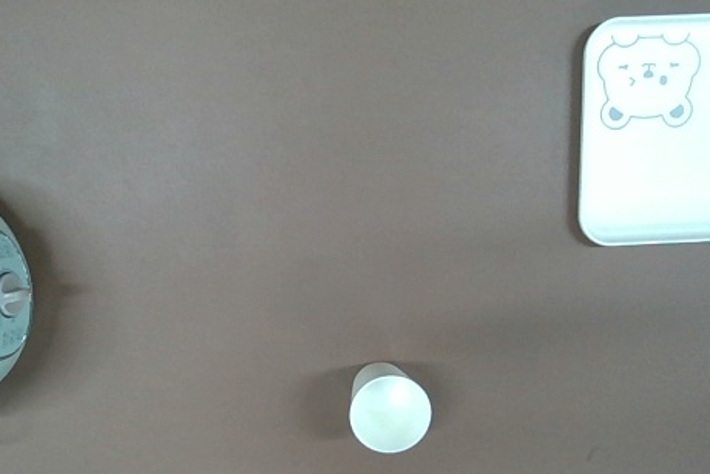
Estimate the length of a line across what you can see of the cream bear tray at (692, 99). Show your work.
Physical size ≈ 22.0 cm
Opposite edges: (691, 16), (691, 240)
Size in the image = 240 - 16 = 224 px
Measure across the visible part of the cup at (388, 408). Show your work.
Physical size ≈ 7.6 cm
Opposite edges: (350, 404), (431, 413)
Size in the image = sqrt((431 - 350)^2 + (413 - 404)^2) = 81 px
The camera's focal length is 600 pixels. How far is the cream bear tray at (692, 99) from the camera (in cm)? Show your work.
Depth = focal length * physical size / size in the image = 600 * 22.0 / 224 = 58.9 cm
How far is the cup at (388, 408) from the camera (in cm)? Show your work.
Depth = focal length * physical size / size in the image = 600 * 7.6 / 81 = 56.3 cm
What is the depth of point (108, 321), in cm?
62.9
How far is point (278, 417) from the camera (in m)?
0.651
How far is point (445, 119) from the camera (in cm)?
59.8
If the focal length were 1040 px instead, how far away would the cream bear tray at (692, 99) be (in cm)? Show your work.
Depth = focal length * physical size / size in the image = 1040 * 22.0 / 224 = 102.1 cm
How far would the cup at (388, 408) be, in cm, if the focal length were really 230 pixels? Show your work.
Depth = focal length * physical size / size in the image = 230 * 7.6 / 81 = 21.6 cm
